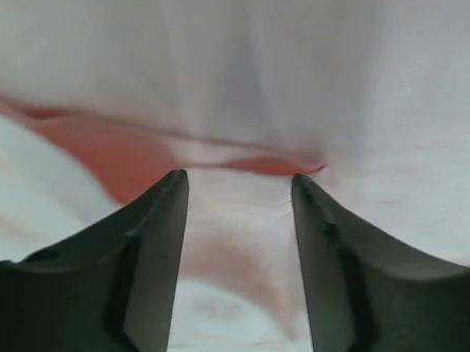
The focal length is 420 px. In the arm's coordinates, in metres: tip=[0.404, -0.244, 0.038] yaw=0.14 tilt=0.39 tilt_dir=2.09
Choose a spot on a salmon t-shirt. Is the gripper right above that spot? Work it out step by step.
Salmon t-shirt: pixel (362, 30)
Where the gripper would land: (248, 153)
Gap right in the picture ≈ 0.037 m
Gap up in the picture ≈ 0.053 m
Picture right, in the arm's axes = (cos(yaw), sin(yaw)) = (cos(0.14), sin(0.14)) = (0.990, 0.140)
Picture up, in the arm's axes = (-sin(yaw), cos(yaw)) = (-0.140, 0.990)
Move = gap right · picture right + gap up · picture up = 0.037 · (0.990, 0.140) + 0.053 · (-0.140, 0.990) = (0.029, 0.058) m
Goal = tip + move = (0.404, -0.244) + (0.029, 0.058) = (0.433, -0.186) m
Length of the move = √(0.029² + 0.058²) = 0.065 m
Lined up (within 0.02 m)? 0.065 ≥ 0.02, so no
